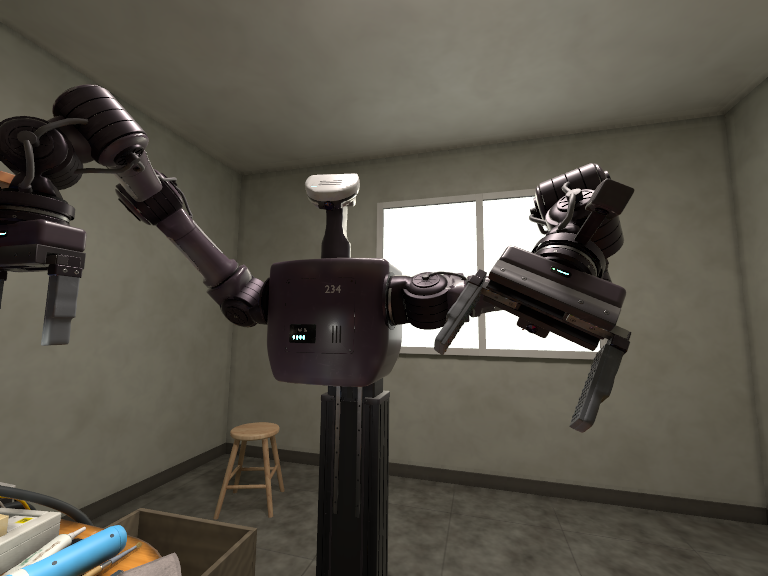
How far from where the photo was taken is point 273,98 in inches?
83.07

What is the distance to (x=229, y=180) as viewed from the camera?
3.048 meters

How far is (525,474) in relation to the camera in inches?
90.50

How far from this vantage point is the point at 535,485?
2267mm

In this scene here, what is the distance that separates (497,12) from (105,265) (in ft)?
8.117

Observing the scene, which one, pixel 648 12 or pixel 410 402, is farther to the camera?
pixel 410 402

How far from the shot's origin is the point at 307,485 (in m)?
2.357

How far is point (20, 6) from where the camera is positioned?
1.513 m

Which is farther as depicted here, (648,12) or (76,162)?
(648,12)

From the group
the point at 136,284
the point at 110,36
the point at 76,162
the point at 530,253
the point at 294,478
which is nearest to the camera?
the point at 530,253

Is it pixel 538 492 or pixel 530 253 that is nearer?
pixel 530 253

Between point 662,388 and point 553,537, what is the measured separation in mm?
1154

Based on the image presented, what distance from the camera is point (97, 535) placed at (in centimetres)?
48.7

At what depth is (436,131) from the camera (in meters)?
2.448

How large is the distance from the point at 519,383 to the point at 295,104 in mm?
2384

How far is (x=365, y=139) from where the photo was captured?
2.562 metres

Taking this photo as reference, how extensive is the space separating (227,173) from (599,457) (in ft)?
11.788

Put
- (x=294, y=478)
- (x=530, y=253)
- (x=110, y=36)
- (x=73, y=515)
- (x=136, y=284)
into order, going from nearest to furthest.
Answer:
(x=530, y=253)
(x=73, y=515)
(x=110, y=36)
(x=136, y=284)
(x=294, y=478)

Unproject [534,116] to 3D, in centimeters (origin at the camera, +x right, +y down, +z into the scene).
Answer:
(100.1, -114.1, 226.2)

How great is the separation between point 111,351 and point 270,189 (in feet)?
5.808

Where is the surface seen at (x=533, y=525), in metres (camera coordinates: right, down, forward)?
(0.839, 1.334, 1.909)

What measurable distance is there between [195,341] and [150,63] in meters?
1.832

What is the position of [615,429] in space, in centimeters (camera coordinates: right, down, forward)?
(149.1, 91.1, 218.9)
